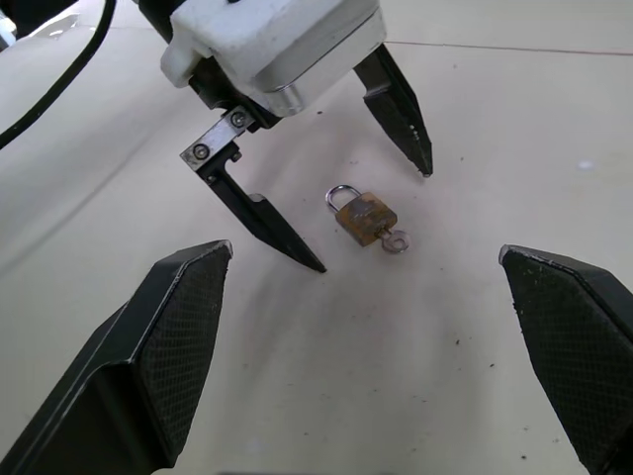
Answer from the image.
Prompt: The brass padlock — how wide is it in reality?
Response: About 2.3 centimeters.

Prompt: distance the curved silver shackle @ (334, 190) and the brass padlock @ (366, 217)
Response: About 2.9 centimeters.

